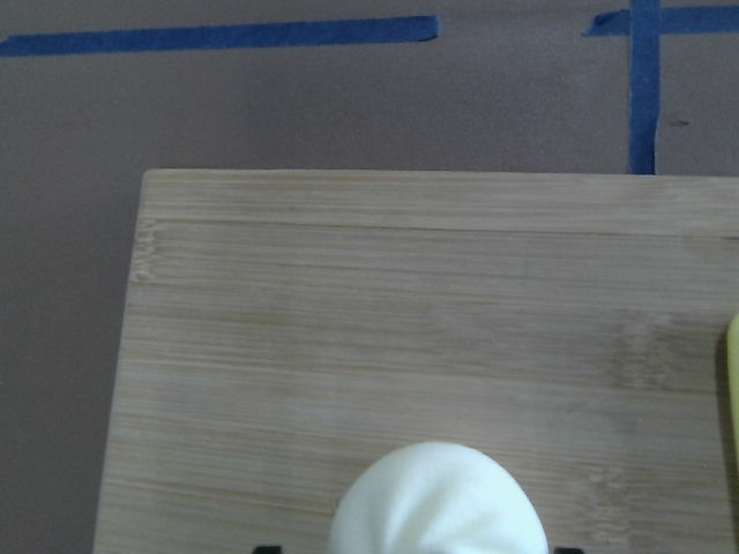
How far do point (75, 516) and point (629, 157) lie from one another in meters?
0.233

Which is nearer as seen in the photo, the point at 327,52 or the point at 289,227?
the point at 289,227

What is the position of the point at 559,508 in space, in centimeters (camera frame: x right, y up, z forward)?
(5.4, -6.7, 15.4)

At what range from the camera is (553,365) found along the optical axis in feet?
0.524

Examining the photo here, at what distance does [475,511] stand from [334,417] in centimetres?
5.4

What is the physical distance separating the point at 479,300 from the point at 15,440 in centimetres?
18.1

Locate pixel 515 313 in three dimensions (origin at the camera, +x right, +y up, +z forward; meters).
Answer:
(0.044, -0.012, 0.164)

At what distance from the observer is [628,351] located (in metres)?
0.157

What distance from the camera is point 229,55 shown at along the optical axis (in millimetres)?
211

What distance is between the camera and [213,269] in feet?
0.600

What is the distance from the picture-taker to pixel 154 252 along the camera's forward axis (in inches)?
7.39

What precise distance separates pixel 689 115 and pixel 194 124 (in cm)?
17.9

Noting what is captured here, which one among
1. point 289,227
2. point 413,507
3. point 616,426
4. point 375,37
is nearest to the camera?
point 413,507

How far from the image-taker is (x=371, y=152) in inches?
7.69

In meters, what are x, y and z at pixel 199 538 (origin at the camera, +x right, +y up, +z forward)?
(-0.055, -0.084, 0.170)

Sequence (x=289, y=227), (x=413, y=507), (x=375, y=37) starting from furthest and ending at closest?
(x=375, y=37), (x=289, y=227), (x=413, y=507)

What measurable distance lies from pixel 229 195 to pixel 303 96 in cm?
5.0

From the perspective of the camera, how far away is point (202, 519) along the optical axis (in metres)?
0.171

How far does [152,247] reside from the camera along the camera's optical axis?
18.8 cm

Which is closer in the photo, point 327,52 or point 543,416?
point 543,416

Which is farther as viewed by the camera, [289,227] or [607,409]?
[289,227]

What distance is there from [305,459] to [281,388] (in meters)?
0.024

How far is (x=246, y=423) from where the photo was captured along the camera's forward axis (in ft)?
0.567
